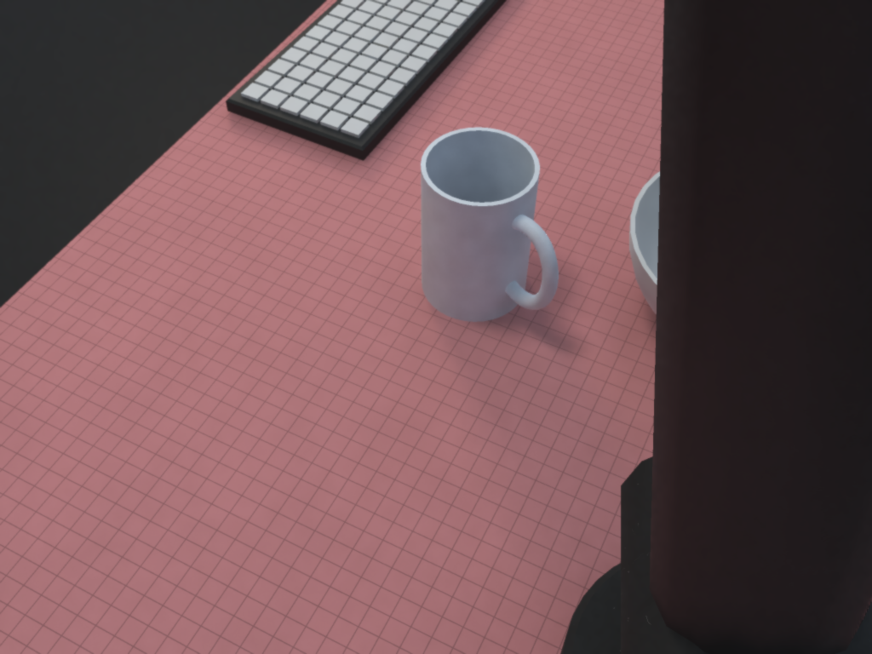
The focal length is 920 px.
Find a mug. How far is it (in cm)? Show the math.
Position in the image: (482, 235)
Opposite edges: (488, 127), (490, 319)
Apparent span = sqrt((490 - 488)^2 + (319 - 127)^2) = 192 px
Real span ≈ 12.5 cm
Depth = focal length * real span / apparent span = 920 * 12.5 / 192 = 59.9 cm
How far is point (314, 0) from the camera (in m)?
1.965
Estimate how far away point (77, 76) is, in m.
1.789
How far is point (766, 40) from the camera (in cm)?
14.7
